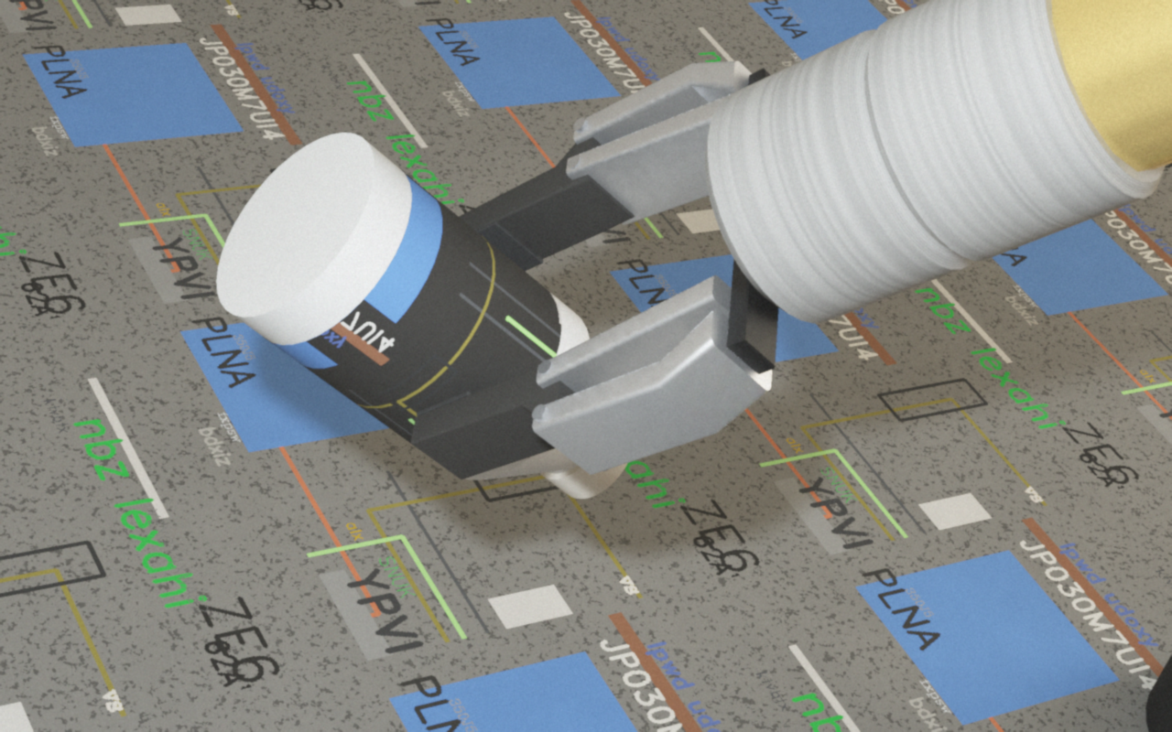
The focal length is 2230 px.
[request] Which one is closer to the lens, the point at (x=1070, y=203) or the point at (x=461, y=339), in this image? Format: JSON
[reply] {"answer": "point at (x=1070, y=203)"}
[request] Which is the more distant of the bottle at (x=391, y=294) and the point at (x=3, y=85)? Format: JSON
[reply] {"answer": "point at (x=3, y=85)"}
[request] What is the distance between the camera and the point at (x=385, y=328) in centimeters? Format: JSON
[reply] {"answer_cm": 61.9}
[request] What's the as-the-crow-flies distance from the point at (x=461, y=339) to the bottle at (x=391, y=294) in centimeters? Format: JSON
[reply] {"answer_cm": 2.7}
